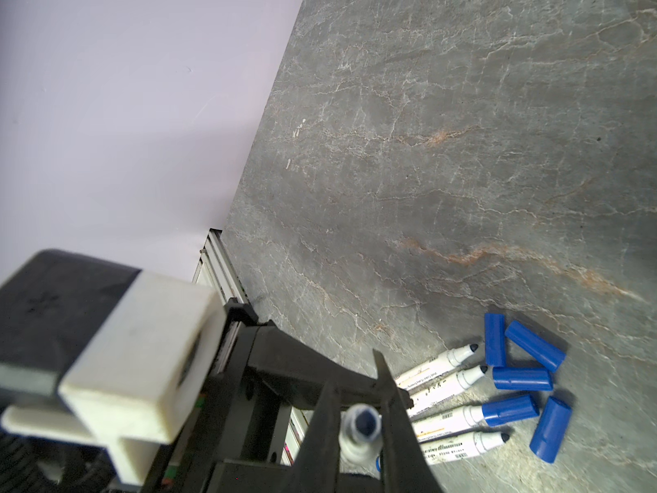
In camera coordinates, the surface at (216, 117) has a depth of fifty-seven centimetres.
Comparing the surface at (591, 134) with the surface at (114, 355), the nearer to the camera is the surface at (114, 355).
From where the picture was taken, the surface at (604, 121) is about sixteen centimetres away.
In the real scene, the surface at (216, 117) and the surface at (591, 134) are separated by fifty-nine centimetres, point to point.
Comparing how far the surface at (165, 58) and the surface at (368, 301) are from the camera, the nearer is the surface at (368, 301).
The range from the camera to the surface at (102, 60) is forty-six centimetres.
